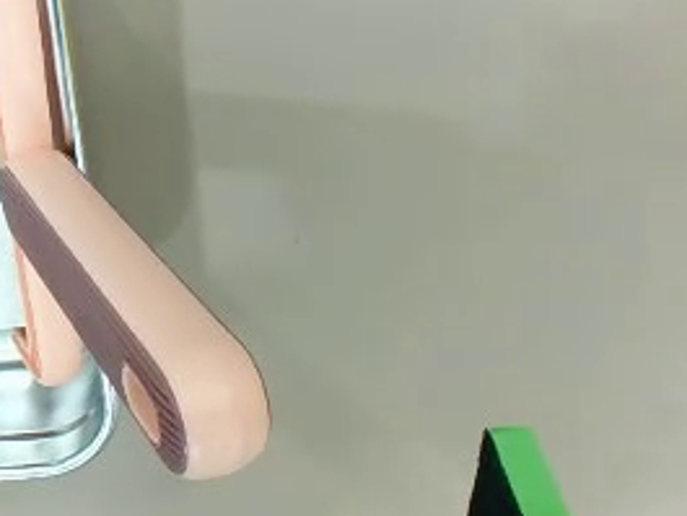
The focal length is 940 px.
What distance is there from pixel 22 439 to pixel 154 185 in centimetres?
9.1

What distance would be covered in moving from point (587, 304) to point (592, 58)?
3.74 inches

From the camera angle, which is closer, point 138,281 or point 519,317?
point 138,281

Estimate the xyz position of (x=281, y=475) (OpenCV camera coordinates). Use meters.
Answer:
(-0.023, 0.085, 0.361)

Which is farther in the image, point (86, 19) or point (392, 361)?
point (392, 361)

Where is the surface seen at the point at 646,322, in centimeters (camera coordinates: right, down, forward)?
(11.8, 2.5, 35.2)

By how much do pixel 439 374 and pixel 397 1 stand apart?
141 mm

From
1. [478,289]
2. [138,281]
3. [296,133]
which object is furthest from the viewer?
[478,289]

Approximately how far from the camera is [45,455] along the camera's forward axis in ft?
0.895

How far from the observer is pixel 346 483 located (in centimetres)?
36.8

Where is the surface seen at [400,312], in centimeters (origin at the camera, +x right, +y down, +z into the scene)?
(2.0, 1.9, 33.1)

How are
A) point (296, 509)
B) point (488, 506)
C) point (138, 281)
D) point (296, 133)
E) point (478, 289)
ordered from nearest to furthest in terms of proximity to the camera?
point (488, 506)
point (138, 281)
point (296, 133)
point (478, 289)
point (296, 509)

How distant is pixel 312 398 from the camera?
1.129 feet

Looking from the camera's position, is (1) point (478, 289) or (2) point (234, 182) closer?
(2) point (234, 182)

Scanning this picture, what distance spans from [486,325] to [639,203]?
0.071 meters

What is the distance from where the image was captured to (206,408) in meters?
0.144

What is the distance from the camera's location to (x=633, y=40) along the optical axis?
294 millimetres

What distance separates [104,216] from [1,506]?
0.702ft

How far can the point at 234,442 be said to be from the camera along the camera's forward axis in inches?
5.76

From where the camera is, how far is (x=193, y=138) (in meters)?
0.288

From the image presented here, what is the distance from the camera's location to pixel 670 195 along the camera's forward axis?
0.326 meters

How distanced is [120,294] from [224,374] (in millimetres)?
29

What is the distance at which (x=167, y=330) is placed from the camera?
0.495 feet
